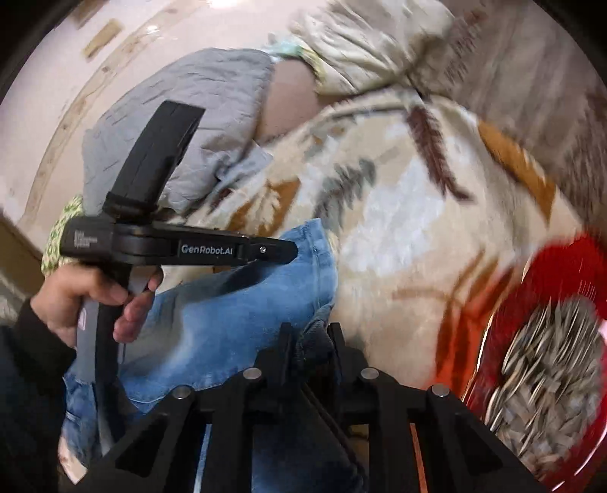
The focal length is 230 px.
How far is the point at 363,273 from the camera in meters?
0.19

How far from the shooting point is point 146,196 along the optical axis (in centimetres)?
10.2

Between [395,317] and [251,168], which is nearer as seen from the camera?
[395,317]

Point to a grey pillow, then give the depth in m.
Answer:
[222,104], 0.337 m

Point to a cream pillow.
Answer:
(372, 46)

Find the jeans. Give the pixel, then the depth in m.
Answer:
(235, 315), 0.162 m

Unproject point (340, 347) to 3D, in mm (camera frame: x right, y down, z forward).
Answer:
(14, 33, 92)

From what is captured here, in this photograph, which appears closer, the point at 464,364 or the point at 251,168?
the point at 464,364

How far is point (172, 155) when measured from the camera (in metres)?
0.10

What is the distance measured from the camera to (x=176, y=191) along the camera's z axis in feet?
1.16

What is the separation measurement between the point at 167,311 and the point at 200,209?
0.25 metres

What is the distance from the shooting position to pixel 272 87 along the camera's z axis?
1.257 ft

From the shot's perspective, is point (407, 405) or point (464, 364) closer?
point (407, 405)

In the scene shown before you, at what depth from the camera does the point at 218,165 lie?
36.2cm

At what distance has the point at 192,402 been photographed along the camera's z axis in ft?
0.19

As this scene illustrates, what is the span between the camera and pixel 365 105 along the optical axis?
0.36 meters

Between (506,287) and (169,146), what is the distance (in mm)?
233

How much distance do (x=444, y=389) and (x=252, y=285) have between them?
155 mm

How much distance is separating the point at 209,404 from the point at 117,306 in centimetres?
11.4

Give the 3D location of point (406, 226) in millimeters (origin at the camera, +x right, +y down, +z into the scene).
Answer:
(87, -36, 190)
